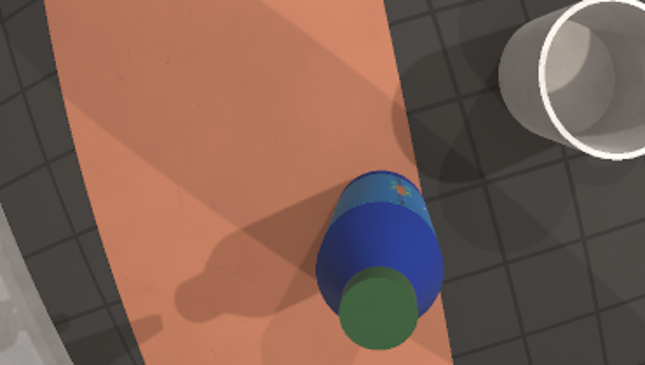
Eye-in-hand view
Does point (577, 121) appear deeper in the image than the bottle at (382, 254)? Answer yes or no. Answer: Yes
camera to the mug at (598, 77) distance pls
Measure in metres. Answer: Its depth is about 0.330 m.
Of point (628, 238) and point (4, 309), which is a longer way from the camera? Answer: Point (4, 309) is further.
